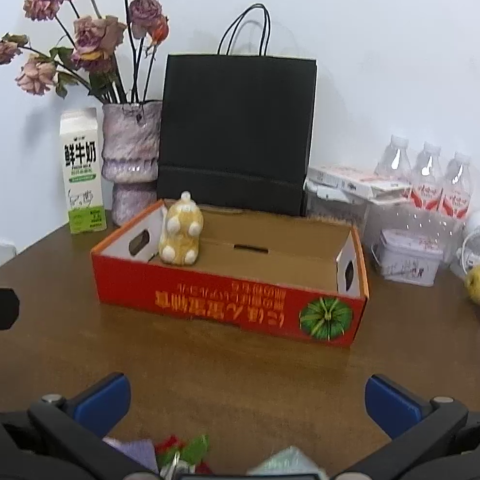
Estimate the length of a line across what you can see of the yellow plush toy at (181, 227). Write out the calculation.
Physical span: about 5.3 cm
Edges: (164, 225), (201, 231)
Span in the image = sqrt((201 - 164)^2 + (231 - 225)^2) = 37 px
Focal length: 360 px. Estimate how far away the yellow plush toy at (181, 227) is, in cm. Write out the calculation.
Distance from the camera = focal length * physical span / span in the image = 360 * 5.3 / 37 = 51.6 cm
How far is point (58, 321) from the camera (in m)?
0.404
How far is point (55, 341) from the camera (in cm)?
37.2
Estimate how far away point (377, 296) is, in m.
0.518
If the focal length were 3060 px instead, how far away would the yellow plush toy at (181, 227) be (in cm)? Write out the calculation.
Distance from the camera = focal length * physical span / span in the image = 3060 * 5.3 / 37 = 438.3 cm
